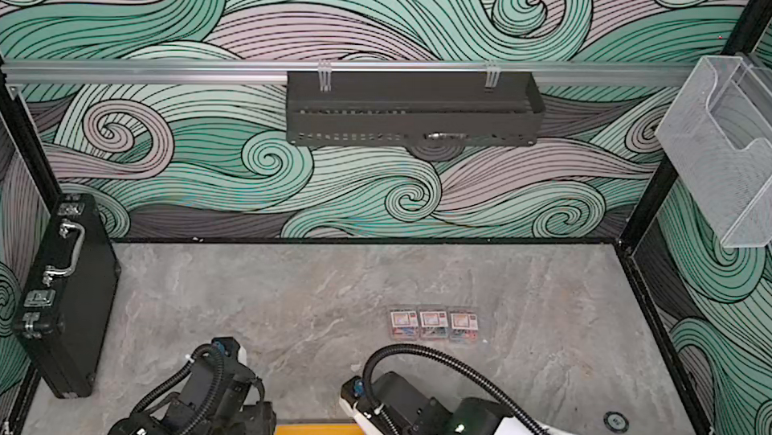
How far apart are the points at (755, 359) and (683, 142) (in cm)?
37.4
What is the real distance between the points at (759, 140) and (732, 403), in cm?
44.8
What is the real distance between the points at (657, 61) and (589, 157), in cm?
20.4
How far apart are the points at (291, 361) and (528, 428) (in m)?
0.567
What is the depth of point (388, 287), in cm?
116.1
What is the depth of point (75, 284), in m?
0.900
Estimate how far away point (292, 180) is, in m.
1.174
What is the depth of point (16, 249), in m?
1.064
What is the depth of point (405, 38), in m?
0.943
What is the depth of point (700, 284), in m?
1.053
